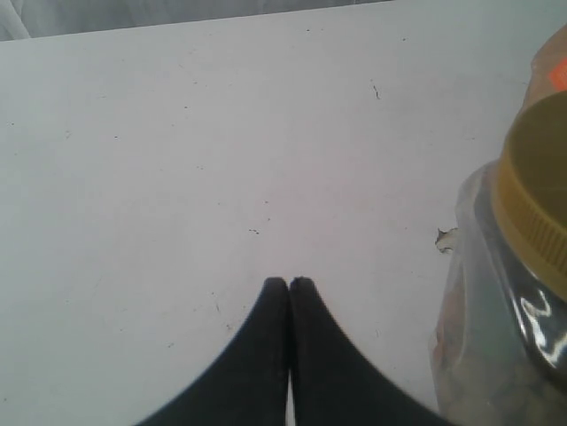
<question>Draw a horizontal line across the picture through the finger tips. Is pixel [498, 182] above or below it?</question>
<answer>Above.</answer>
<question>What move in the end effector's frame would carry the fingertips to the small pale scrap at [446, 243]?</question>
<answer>11.1 cm right, 6.6 cm down, 16.8 cm forward.</answer>
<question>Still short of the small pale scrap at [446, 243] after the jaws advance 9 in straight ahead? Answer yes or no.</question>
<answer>No.</answer>
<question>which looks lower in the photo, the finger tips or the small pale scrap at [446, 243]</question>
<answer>The finger tips.</answer>
